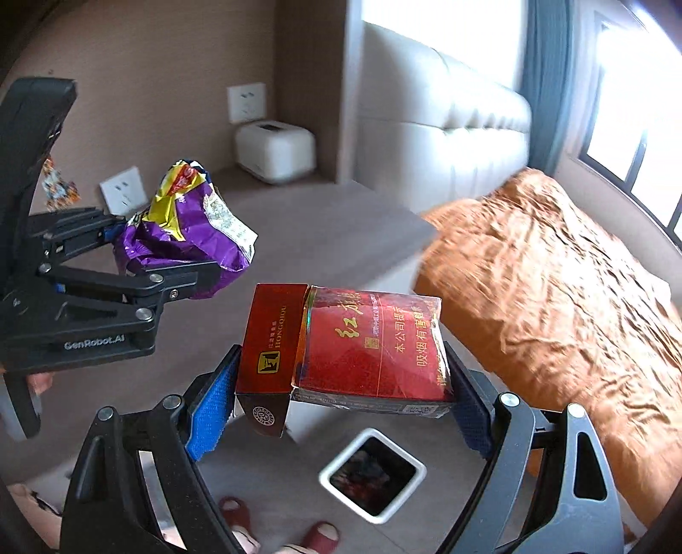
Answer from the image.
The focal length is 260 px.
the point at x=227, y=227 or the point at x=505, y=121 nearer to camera point at x=227, y=227
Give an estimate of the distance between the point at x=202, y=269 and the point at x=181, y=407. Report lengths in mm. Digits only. 83
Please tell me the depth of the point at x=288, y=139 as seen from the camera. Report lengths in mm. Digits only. 396
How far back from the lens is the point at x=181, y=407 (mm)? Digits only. 66
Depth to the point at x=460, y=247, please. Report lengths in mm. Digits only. 770
